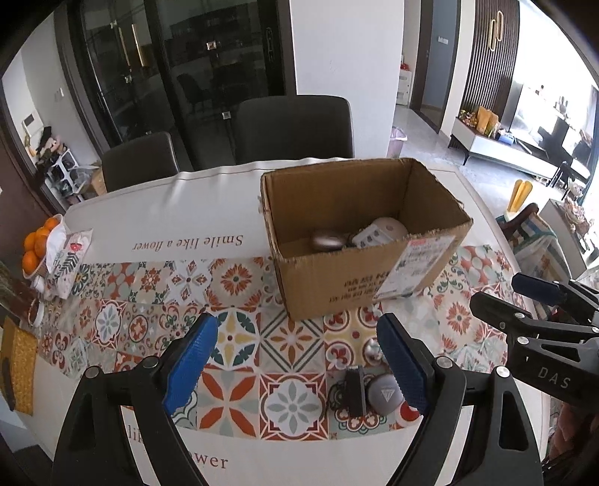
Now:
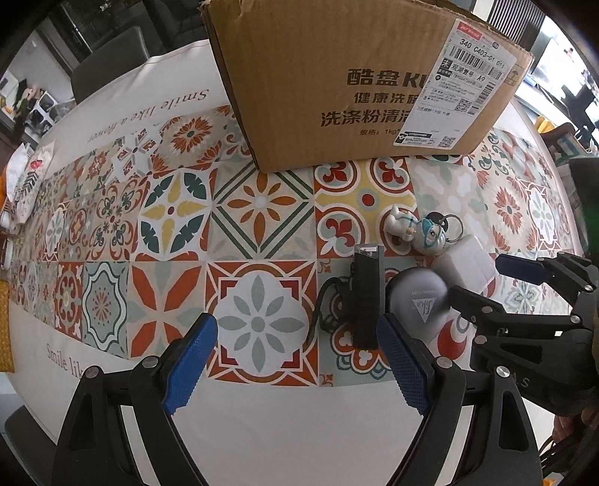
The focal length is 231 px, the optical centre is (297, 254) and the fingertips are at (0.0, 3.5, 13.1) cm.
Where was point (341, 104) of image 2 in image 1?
[340, 293]
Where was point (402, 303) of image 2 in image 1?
[375, 392]
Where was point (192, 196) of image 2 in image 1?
[245, 330]
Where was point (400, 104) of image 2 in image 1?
[374, 286]
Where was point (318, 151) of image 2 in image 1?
[326, 311]
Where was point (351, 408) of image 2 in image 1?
[348, 451]
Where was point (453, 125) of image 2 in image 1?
[411, 281]
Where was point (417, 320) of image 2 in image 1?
[383, 401]
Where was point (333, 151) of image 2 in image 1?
[335, 308]
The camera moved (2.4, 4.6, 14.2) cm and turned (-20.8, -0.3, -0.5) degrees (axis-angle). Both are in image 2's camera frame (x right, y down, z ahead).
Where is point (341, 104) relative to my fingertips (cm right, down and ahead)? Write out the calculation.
Match in image 1: (340, 293)
Lens distortion: too large to triangulate
Estimated depth ~ 12.2 cm
Right of the camera ~ 2.8 cm
Down from the camera ~ -9.6 cm
From the fingertips = (right, down, depth) - fingertips = (2.8, -9.6, 12.2) - (0.0, 3.5, 13.1) = (2.8, -13.1, -0.9) cm
If I closed now, would that point be between the fingertips? no
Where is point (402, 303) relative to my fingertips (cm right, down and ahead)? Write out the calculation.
Match in image 1: (375, 392)
Lens distortion: too large to triangulate
Estimated depth ~ 14.0 cm
Right of the camera ~ 7.0 cm
Down from the camera ~ 3.3 cm
From the fingertips = (right, down, depth) - fingertips = (7.0, 3.3, 14.0) - (0.0, 3.5, 13.1) = (7.0, -0.2, 0.9) cm
If I closed now, would that point be between the fingertips? no
